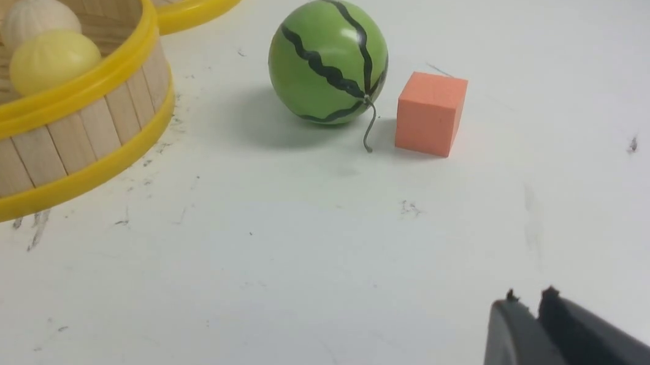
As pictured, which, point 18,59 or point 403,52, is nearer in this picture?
point 18,59

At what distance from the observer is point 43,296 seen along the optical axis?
0.279m

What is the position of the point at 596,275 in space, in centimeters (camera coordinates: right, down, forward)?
(14.0, 4.8, 29.3)

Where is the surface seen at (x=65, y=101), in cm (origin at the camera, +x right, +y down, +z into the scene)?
(-14.4, -4.5, 30.5)

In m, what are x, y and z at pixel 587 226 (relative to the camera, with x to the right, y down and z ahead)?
(0.146, 0.025, 0.319)

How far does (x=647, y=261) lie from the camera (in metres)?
0.300

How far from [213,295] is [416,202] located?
132 mm

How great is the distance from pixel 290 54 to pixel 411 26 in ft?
0.635

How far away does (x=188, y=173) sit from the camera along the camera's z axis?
354 millimetres

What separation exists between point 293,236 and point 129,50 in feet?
0.502

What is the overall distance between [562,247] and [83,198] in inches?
10.95

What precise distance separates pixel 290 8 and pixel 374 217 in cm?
29.2

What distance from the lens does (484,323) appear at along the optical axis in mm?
270

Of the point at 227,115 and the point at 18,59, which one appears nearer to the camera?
the point at 18,59

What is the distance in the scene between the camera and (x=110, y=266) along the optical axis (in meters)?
0.294

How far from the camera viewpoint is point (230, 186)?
13.54 inches

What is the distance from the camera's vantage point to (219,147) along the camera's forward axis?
37.4 cm

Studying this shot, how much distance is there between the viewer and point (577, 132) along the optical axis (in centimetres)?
38.7

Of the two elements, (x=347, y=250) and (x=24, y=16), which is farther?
(x=24, y=16)

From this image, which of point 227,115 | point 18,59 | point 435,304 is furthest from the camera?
point 227,115

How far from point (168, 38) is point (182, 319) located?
0.306 m

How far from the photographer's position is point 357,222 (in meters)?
0.321

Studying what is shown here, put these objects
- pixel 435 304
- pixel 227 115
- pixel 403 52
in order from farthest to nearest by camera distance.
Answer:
1. pixel 403 52
2. pixel 227 115
3. pixel 435 304
